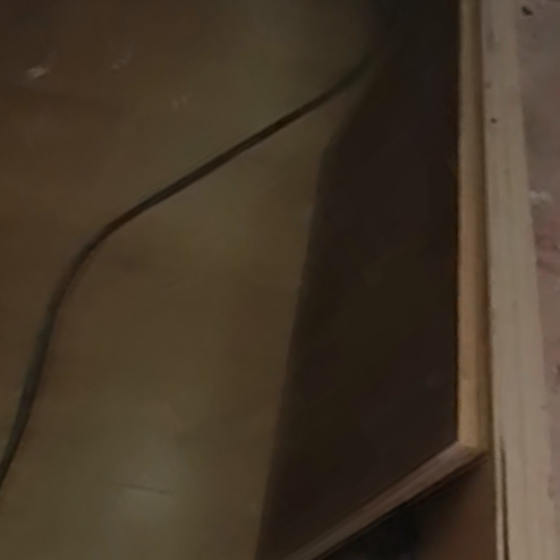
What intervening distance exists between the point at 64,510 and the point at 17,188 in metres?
0.483

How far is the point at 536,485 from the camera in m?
0.448

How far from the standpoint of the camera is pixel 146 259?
0.965 m

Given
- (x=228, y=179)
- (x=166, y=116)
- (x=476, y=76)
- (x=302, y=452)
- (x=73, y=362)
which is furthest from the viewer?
(x=166, y=116)

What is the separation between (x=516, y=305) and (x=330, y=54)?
1.068m

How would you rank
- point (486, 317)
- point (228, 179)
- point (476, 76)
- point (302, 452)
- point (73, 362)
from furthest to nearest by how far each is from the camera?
point (228, 179)
point (73, 362)
point (302, 452)
point (476, 76)
point (486, 317)

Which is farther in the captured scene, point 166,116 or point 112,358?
point 166,116

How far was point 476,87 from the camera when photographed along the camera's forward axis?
65.2cm

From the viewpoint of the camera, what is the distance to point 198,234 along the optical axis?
100.6cm

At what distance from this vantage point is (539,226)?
0.621 meters

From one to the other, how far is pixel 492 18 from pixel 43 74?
0.630 meters

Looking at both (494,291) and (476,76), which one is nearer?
(494,291)

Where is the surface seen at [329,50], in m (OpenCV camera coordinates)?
(0.097, -0.452, 1.476)

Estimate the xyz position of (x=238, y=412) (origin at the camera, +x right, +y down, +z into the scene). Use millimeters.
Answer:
(-49, 155, 895)

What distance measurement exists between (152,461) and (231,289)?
0.243 meters

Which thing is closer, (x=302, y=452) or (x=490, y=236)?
(x=490, y=236)

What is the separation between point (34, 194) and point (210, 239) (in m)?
0.285

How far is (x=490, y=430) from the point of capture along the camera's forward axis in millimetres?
479

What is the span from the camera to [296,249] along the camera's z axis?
1.023m

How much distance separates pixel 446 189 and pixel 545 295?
0.120 metres

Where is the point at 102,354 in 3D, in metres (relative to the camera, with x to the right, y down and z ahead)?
(-0.206, 0.086, 0.885)

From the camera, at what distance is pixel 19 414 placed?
2.701 ft

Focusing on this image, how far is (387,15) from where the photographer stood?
1264mm
